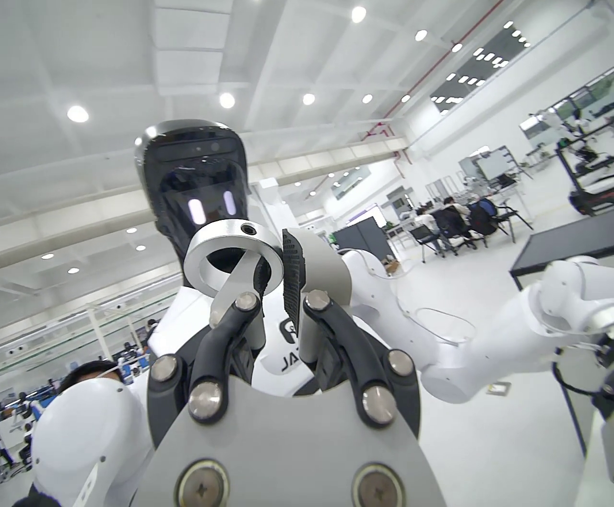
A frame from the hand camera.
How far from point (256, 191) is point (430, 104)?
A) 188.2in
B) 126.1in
A) 188.2in
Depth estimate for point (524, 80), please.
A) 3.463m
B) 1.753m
A) 3.463m
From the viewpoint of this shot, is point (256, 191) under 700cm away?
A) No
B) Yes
B) Yes
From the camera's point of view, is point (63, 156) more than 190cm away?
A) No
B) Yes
B) Yes
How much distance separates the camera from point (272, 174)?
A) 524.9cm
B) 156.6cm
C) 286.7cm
A) 524.9cm
